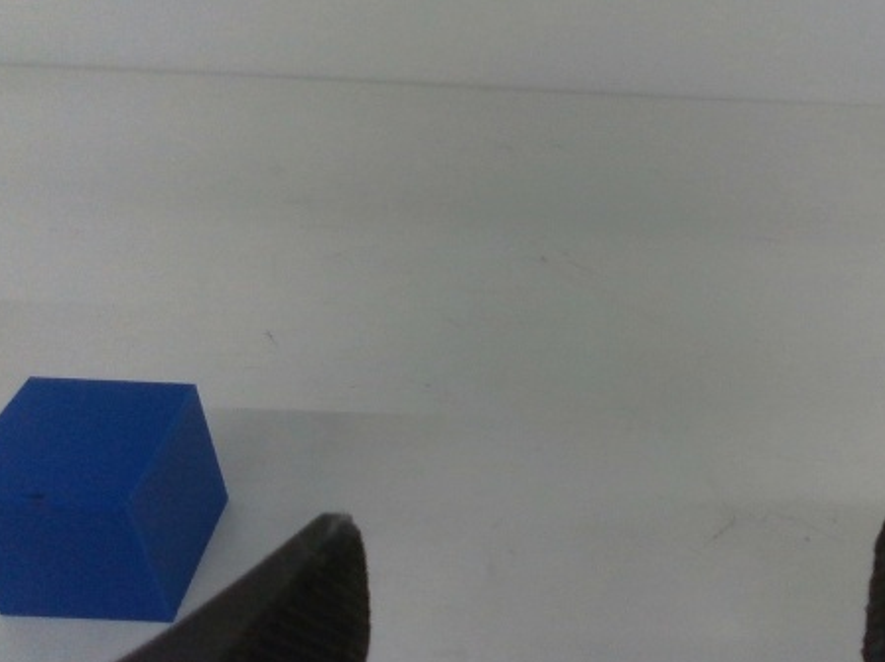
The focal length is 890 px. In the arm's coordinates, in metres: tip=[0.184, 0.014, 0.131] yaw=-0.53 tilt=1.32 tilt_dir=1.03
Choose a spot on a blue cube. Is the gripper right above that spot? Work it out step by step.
Blue cube: pixel (89, 497)
Spot straight below the gripper: below the picture
Gap right in the picture ≈ -0.132 m
Gap up in the picture ≈ 0.091 m
Picture right, in the arm's axes = (cos(yaw), sin(yaw)) = (cos(-0.53), sin(-0.53)) = (0.863, -0.506)
Picture up, in the arm's axes = (-sin(yaw), cos(yaw)) = (0.506, 0.863)
Move = gap right × picture right + gap up × picture up = -0.132 × (0.863, -0.506) + 0.091 × (0.506, 0.863) = (-0.068, 0.145) m
Goal = tip + move = (0.184, 0.014) + (-0.068, 0.145) = (0.116, 0.159) m
Length of the move = √((-0.068)² + 0.145²) = 0.160 m
Lined up (within 0.02 m)? 0.160 ≥ 0.02, so no
